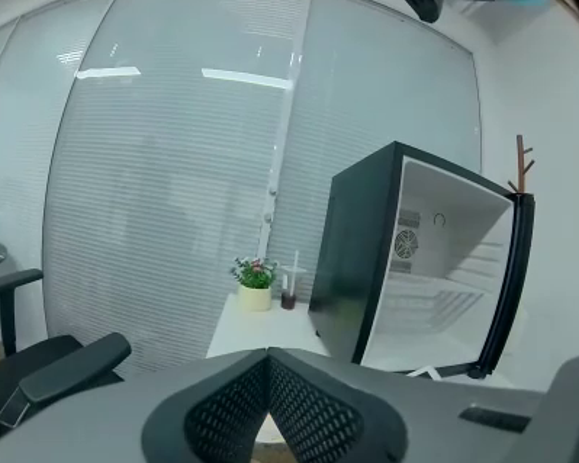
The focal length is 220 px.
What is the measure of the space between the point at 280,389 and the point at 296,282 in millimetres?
694

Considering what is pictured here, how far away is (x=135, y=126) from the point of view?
0.727 m

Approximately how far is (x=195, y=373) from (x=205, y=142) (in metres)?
0.855

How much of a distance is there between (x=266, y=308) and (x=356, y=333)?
1.307 feet

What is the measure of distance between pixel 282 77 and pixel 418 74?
69.8cm

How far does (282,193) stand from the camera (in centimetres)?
82.2

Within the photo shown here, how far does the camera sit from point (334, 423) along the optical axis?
5.8cm

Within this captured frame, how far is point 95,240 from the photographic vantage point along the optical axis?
28.53 inches

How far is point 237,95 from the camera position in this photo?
78.0 centimetres

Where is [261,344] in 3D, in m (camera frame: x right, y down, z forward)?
(-0.065, 0.278, 0.497)

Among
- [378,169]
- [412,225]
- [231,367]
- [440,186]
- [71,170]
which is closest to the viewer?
[231,367]

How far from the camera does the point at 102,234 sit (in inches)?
28.71

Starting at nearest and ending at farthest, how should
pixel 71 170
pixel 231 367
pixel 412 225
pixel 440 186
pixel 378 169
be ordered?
pixel 231 367 → pixel 378 169 → pixel 440 186 → pixel 412 225 → pixel 71 170

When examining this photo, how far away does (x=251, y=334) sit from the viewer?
538mm

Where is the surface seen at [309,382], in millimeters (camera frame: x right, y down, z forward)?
(8, 56, 72)

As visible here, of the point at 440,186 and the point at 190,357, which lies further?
the point at 190,357

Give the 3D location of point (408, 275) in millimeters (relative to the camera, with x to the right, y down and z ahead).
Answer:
(339, 122, 582)

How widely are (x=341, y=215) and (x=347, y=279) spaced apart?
6.87 inches

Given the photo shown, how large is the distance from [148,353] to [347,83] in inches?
58.04

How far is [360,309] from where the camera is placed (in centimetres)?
38.1

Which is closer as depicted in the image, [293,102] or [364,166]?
[364,166]

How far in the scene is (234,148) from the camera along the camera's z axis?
79.2 cm

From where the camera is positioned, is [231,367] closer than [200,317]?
Yes
